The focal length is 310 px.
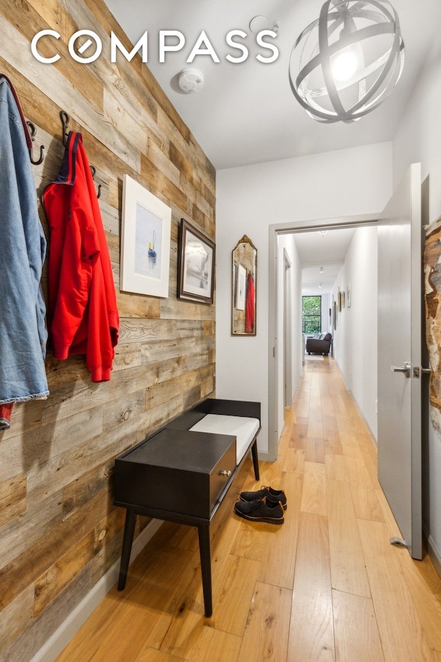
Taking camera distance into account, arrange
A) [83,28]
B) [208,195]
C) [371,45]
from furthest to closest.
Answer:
[208,195]
[83,28]
[371,45]

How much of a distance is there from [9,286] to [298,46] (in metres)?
1.24

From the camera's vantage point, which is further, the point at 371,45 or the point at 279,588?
the point at 279,588

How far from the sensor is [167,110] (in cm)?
198

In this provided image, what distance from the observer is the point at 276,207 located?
9.04 ft

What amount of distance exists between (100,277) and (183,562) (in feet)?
4.81

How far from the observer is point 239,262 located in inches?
112

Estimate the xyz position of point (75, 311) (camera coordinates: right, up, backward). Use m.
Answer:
(-0.51, 0.07, -1.09)

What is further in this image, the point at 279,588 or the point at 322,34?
the point at 279,588

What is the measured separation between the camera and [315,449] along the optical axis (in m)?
2.97

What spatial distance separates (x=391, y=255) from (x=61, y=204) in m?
1.91

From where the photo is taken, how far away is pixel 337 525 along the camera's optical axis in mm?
1873

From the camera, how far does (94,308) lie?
116 cm

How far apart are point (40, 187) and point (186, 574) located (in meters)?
1.80

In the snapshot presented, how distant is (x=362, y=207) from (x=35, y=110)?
2326mm

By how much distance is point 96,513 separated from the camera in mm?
1345

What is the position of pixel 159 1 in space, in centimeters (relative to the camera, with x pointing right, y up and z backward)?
(-28, 150, -142)

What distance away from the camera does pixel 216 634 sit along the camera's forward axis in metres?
1.21

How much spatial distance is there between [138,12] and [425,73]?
1.56 metres

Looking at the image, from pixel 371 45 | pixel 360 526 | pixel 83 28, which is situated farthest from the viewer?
pixel 360 526

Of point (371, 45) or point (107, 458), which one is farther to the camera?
point (107, 458)

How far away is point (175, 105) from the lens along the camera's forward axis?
6.78 ft

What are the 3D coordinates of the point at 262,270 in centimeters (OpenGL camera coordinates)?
(38, 55, -282)
